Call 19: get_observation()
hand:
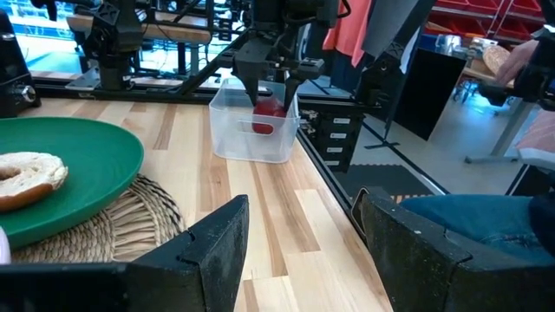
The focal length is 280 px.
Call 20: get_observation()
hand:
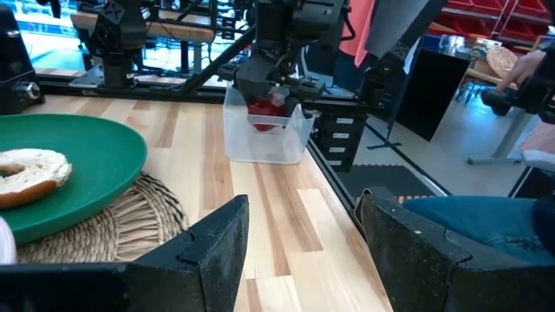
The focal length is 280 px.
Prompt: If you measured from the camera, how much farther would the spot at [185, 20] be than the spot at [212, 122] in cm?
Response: Around 134cm.

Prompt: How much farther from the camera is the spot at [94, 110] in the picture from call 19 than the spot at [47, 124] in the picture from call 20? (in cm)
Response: 15cm.

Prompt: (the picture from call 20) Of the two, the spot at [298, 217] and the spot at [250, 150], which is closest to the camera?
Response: The spot at [298, 217].

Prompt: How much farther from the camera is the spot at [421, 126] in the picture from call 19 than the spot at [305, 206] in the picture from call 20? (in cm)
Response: 276cm.

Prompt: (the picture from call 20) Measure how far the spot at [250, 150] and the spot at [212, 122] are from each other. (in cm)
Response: Around 16cm.

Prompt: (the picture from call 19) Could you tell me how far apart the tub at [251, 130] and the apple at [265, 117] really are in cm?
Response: Around 3cm.

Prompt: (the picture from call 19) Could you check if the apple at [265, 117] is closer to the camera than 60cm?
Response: Yes.

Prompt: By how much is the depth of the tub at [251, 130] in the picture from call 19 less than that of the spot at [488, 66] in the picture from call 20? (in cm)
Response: 217cm.

